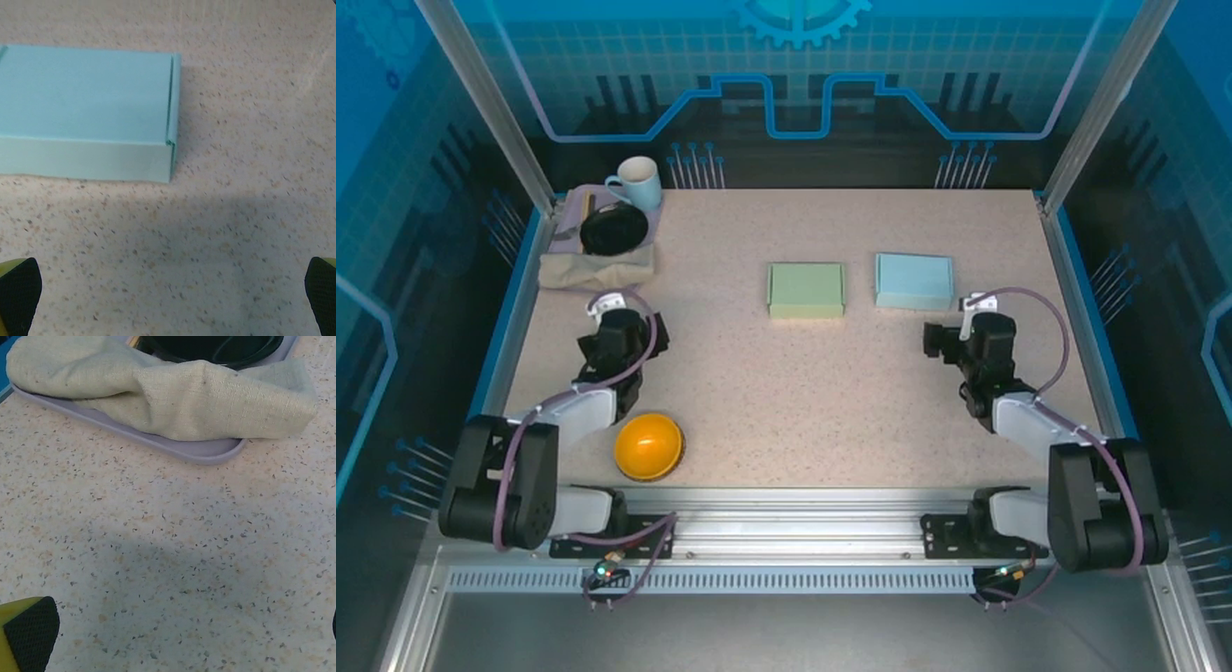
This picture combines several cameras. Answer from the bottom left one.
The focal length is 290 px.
In 3D, how far are the fingertips from the shallow lilac tray at x=199, y=453? I need it in millimeters. A rough figure will do.
Answer:
153
gripper pushed 200 mm where it points... still short of the folded beige cloth at x=177, y=401? Reply YES or NO.
Answer:
NO
Tell me the up/down offset of the folded beige cloth at x=177, y=401 relative to the end effector's line of sight in the wrist image. I need it in millimeters. A rough figure will do. Positive means down.
Answer:
-48
how far is the folded beige cloth at x=177, y=401 off the gripper centerline, left or right? I need it in millimeters. A rough figure will do. Positive means right.
Answer:
-14
